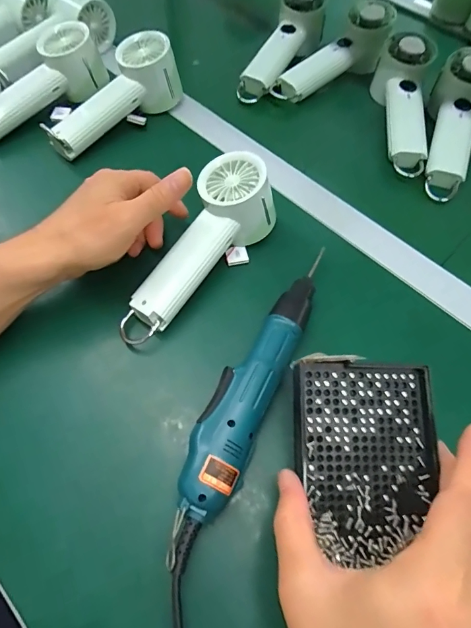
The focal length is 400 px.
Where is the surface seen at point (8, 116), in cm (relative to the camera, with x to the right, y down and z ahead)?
(-26.3, -22.8, 46.4)

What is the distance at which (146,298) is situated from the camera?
33.8 cm

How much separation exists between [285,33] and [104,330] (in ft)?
1.50

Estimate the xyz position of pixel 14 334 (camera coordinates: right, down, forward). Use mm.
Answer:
(-202, 18, 366)

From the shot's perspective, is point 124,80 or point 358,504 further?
point 124,80

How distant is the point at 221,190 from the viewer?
1.184 ft

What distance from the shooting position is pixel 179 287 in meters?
0.34

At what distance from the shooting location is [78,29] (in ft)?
1.52

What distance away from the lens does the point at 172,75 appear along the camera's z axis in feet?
1.54

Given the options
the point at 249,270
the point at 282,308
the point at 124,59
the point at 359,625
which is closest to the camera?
the point at 359,625

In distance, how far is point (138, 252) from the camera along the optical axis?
0.38m

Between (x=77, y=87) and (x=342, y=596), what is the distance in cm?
54.3

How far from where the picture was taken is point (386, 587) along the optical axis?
179mm

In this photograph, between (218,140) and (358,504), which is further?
(218,140)

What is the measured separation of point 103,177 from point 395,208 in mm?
327

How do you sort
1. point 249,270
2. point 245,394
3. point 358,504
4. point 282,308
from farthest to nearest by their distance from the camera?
point 249,270 → point 282,308 → point 245,394 → point 358,504

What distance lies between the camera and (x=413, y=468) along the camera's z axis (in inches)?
10.34

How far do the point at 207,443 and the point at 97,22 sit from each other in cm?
56.2

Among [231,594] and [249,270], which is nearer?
[231,594]

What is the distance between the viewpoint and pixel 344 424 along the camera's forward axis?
0.27 meters

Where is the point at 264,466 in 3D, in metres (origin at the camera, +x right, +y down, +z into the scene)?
(0.023, 0.118, 0.310)

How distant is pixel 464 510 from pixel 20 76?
1.954 feet

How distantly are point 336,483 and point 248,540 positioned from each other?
0.08m
